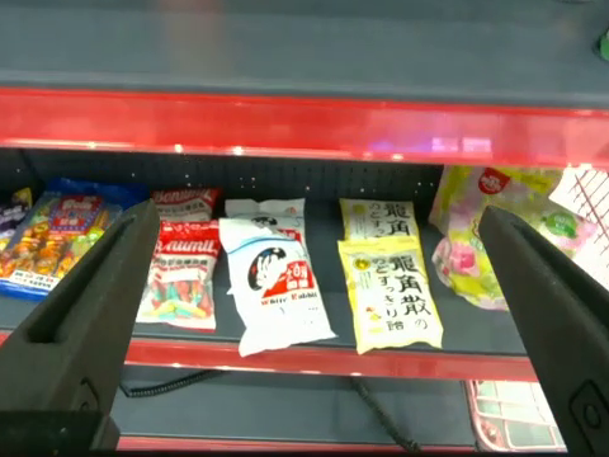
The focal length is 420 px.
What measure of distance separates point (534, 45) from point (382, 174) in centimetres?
34.8

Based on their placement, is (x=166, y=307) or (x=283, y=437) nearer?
(x=166, y=307)

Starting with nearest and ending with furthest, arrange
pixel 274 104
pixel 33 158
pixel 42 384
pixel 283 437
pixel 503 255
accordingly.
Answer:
1. pixel 42 384
2. pixel 503 255
3. pixel 274 104
4. pixel 33 158
5. pixel 283 437

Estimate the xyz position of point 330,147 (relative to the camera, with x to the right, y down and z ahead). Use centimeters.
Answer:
(1.8, -5.3, 28.0)

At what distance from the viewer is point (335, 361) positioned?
0.54 meters

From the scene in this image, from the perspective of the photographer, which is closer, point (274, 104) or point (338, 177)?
point (274, 104)

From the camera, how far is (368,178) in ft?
2.21

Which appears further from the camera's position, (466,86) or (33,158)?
(33,158)

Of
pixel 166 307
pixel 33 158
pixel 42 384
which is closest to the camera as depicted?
pixel 42 384

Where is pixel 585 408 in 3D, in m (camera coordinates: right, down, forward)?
(0.057, 0.036, 0.085)

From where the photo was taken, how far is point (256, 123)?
0.28 meters

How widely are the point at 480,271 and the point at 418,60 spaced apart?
0.35m

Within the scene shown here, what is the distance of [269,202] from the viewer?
2.180ft

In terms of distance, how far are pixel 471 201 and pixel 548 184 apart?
0.12 meters

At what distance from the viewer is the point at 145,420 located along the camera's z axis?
0.80m

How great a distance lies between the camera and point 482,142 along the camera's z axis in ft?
0.93

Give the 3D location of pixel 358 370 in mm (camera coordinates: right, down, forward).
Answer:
(71, 187, 550)

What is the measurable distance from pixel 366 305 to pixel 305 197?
222mm

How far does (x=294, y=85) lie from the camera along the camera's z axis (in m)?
0.27

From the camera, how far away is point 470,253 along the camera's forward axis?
1.840ft

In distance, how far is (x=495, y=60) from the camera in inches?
12.15

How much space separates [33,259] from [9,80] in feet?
1.23

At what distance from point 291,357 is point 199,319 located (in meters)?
0.13
